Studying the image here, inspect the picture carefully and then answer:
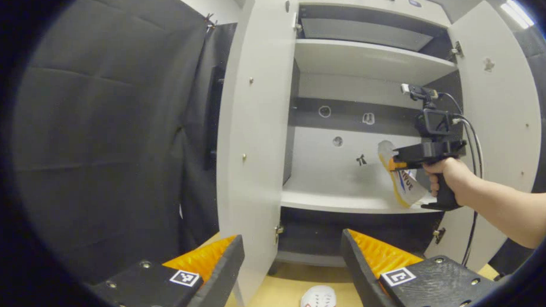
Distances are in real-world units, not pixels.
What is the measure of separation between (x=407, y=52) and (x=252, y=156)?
45.2 centimetres

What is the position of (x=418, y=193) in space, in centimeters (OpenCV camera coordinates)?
(30.9, 10.6, 30.9)

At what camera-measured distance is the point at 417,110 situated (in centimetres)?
50.4

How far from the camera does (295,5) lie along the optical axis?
0.35m

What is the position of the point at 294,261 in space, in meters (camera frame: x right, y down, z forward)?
(0.052, 0.351, 0.454)

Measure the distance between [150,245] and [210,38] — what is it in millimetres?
1334

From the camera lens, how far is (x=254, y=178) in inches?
10.45

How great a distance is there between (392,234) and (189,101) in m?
1.11

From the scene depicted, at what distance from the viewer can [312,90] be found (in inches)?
22.78

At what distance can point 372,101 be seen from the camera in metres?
0.54

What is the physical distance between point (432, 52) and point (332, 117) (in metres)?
0.45

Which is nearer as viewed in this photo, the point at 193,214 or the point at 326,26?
the point at 326,26

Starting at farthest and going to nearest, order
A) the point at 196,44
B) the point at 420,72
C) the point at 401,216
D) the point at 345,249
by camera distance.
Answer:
the point at 196,44 → the point at 401,216 → the point at 420,72 → the point at 345,249

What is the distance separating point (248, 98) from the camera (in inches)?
8.31

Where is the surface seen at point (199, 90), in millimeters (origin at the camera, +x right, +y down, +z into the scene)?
(-368, -346, 839)

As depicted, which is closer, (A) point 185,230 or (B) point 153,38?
(B) point 153,38

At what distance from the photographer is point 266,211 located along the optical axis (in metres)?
0.34

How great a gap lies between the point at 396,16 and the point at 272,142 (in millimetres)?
543

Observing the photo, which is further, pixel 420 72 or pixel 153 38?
pixel 153 38

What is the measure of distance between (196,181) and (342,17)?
3.251 feet

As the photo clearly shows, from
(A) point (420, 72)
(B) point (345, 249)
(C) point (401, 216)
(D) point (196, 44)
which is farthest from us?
(D) point (196, 44)

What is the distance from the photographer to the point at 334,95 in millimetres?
566

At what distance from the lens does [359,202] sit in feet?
1.35
